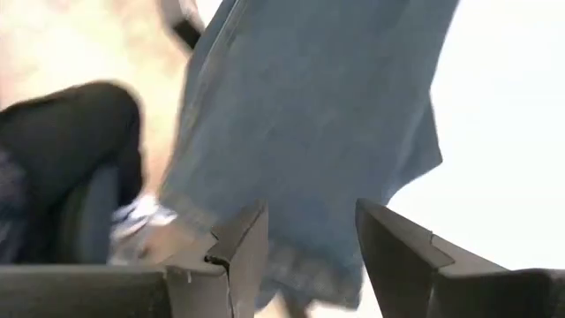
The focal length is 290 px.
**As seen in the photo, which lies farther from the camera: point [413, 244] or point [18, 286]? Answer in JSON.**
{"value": "point [413, 244]"}

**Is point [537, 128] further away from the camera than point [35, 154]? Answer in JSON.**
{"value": false}

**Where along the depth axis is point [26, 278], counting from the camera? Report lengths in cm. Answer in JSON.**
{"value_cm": 3}

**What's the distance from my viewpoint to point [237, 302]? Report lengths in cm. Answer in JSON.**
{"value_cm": 7}

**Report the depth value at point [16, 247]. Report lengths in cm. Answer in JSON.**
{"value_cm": 50}

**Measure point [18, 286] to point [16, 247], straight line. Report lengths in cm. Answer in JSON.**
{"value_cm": 66}

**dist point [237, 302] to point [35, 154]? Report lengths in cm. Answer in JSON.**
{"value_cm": 70}

